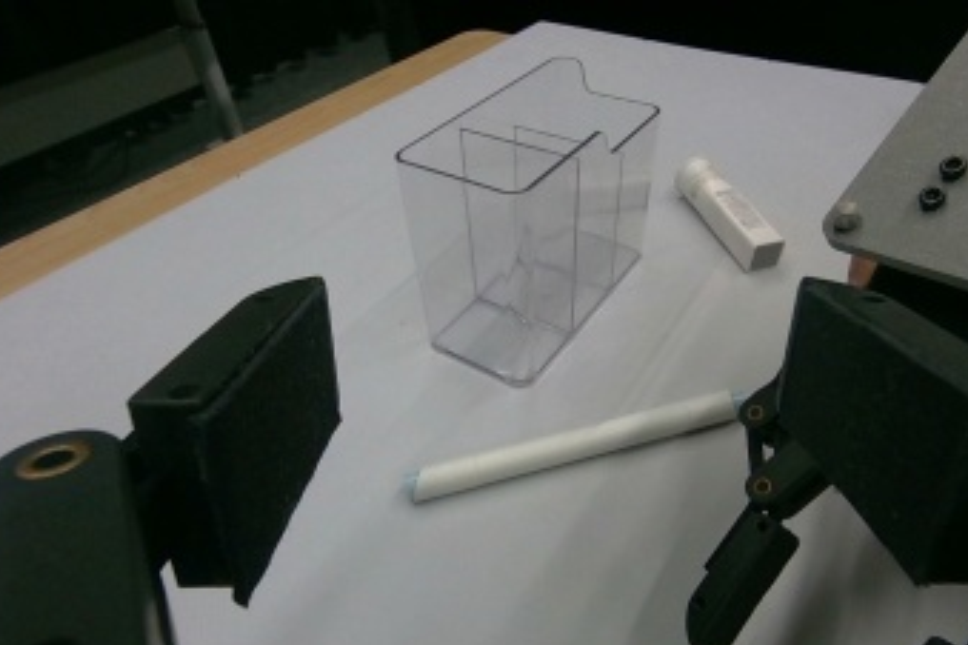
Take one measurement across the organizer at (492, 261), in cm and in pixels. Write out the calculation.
Actual size: about 14.6 cm
Edges: (426, 312), (614, 97)
Size in pixels = sqrt((614 - 426)^2 + (312 - 97)^2) = 286 px
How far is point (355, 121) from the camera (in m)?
0.510
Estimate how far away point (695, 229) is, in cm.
37.8
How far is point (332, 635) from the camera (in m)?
0.212
